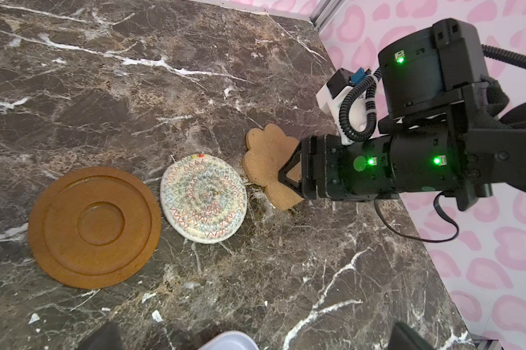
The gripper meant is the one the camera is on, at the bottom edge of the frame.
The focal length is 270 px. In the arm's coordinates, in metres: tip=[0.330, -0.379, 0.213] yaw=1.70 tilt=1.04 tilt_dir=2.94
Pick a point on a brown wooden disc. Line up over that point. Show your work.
Brown wooden disc: pixel (95, 223)
Spot straight below the gripper: (143, 339)
Offset right in the picture ≈ -0.060 m
Offset up in the picture ≈ 0.091 m
Picture right, in the arm's axes = (cos(yaw), sin(yaw)) = (cos(1.70), sin(1.70)) = (-0.129, 0.992)
Picture up, in the arm's axes = (-sin(yaw), cos(yaw)) = (-0.992, -0.129)
Move = offset right × picture right + offset up × picture up = -0.060 × (-0.129, 0.992) + 0.091 × (-0.992, -0.129) = (-0.083, -0.071) m
New position = tip + move = (0.330, -0.379) + (-0.083, -0.071) = (0.247, -0.450) m
Distance to move = √((-0.083)² + (-0.071)²) = 0.109 m
Already lined up (within 0.02 m)? 0.109 ≥ 0.02, so no
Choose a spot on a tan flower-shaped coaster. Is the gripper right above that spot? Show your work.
Tan flower-shaped coaster: pixel (272, 147)
Spot straight below the gripper: (143, 339)
Offset right in the picture ≈ 0.140 m
Offset up in the picture ≈ 0.232 m
Picture right, in the arm's axes = (cos(yaw), sin(yaw)) = (cos(1.70), sin(1.70)) = (-0.129, 0.992)
Picture up, in the arm's axes = (-sin(yaw), cos(yaw)) = (-0.992, -0.129)
Move = offset right × picture right + offset up × picture up = 0.140 × (-0.129, 0.992) + 0.232 × (-0.992, -0.129) = (-0.248, 0.109) m
New position = tip + move = (0.330, -0.379) + (-0.248, 0.109) = (0.082, -0.270) m
Distance to move = √((-0.248)² + 0.109²) = 0.271 m
Lined up (within 0.02 m)? 0.271 ≥ 0.02, so no
